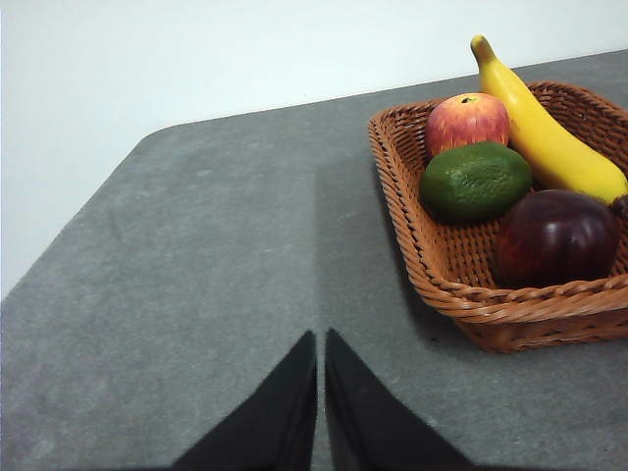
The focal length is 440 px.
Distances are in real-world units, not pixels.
distance from the point at 370,349 to the point at 220,36 is roughly 0.551 m
The vector from the point at 228,399 to the point at 125,379 has a length of 0.074 m.
The camera depth at the point at 220,36 is 0.649 m.
distance from the point at 425,243 to the point at 167,308 is roughly 0.196 m
